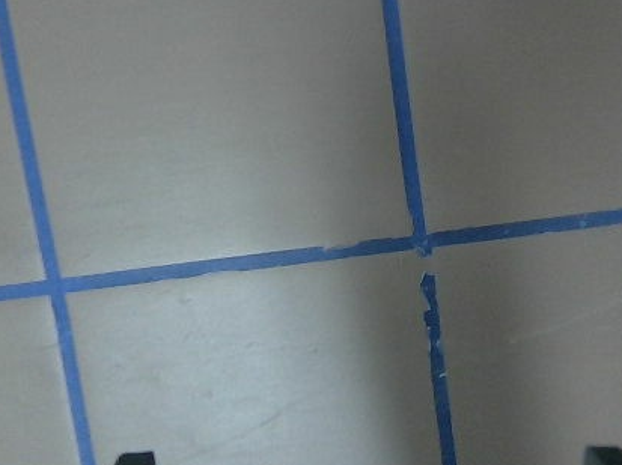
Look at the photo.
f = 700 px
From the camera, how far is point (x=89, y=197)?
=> Around 42.8 cm
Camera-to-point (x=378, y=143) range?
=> Around 42.6 cm
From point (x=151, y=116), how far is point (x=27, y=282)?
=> Around 12.9 cm
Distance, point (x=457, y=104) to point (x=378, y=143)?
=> Around 5.3 cm
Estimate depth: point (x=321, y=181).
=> Around 42.9 cm
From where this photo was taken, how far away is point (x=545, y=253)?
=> Around 43.7 cm
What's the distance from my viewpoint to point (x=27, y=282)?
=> Around 43.4 cm
